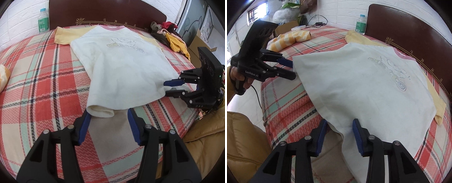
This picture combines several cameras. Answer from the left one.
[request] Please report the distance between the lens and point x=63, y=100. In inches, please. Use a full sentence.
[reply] Point x=63, y=100 appears at a camera distance of 5.0 in.
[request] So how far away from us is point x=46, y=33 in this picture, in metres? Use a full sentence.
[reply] From the viewpoint of this photo, point x=46, y=33 is 0.265 m away.
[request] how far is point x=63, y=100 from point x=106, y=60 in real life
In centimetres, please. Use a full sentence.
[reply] The segment joining point x=106, y=60 and point x=63, y=100 has a length of 12.0 cm.
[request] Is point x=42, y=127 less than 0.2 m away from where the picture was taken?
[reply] Yep.
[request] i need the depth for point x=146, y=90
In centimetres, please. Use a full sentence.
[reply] The camera is separated from point x=146, y=90 by 16.6 cm.
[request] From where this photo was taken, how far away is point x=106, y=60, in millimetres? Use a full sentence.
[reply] Seen from the camera, point x=106, y=60 lies at a depth of 184 mm.
